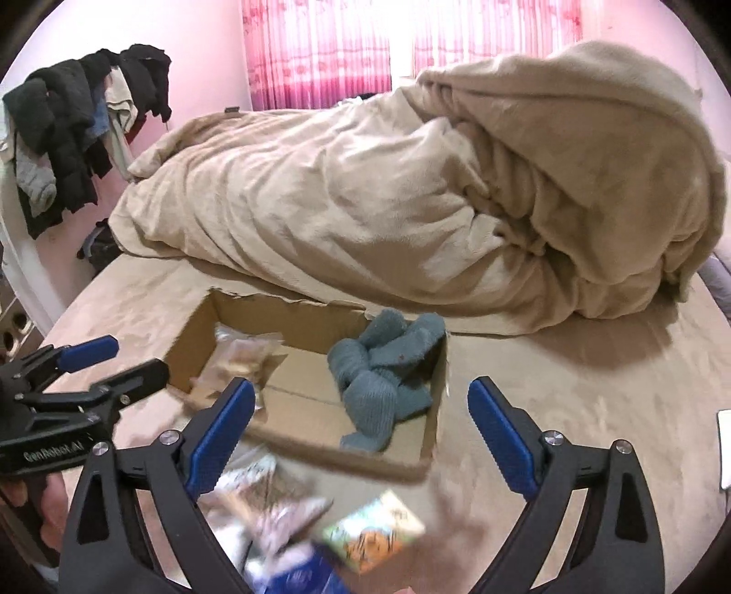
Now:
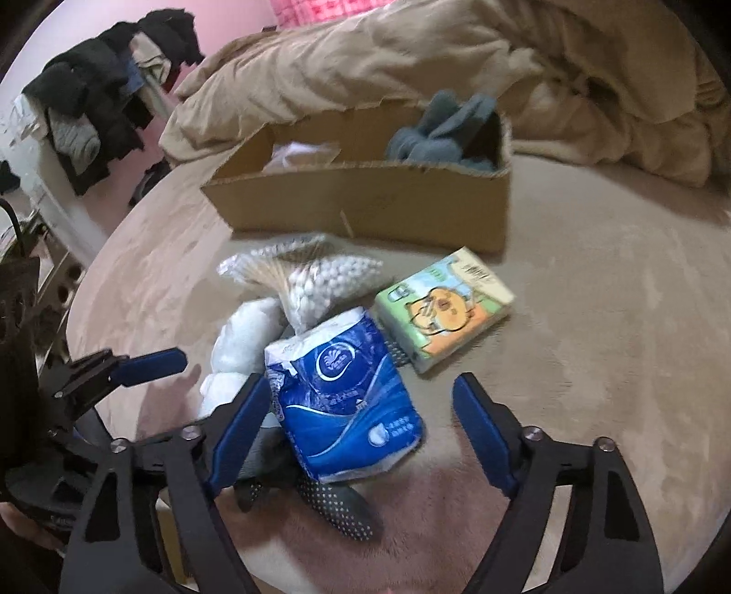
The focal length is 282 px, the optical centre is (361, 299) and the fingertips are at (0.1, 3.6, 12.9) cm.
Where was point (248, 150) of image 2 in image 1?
[191, 328]
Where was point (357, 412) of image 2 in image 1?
out of view
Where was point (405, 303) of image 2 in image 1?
[343, 543]
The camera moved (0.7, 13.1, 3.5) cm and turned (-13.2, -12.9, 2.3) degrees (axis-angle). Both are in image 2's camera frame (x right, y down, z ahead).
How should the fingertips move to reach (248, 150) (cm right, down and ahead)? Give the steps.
Match in image 1: (191, 328)
Lens distortion: too large to triangulate
Estimated depth ≈ 25.4 cm
Right of the camera ≈ -12.1 cm
Down from the camera ≈ -16.0 cm
From the fingertips = (right, down, depth) - fingertips = (-12.1, -16.0, 25.4) - (0.1, 3.6, 12.9) = (-12.2, -19.6, 12.5) cm
Would the fingertips close on that exact spot? no
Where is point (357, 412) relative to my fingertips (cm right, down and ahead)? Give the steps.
Match in image 1: out of view, so can't triangulate
Estimated depth ≈ 11.6 cm
Right of the camera ≈ -0.2 cm
Down from the camera ≈ 4.9 cm
From the fingertips = (right, down, depth) - fingertips = (-0.2, 4.9, 11.6) - (0.1, 3.6, 12.9) = (-0.3, 1.3, -1.3) cm
Would the fingertips close on that exact spot? yes
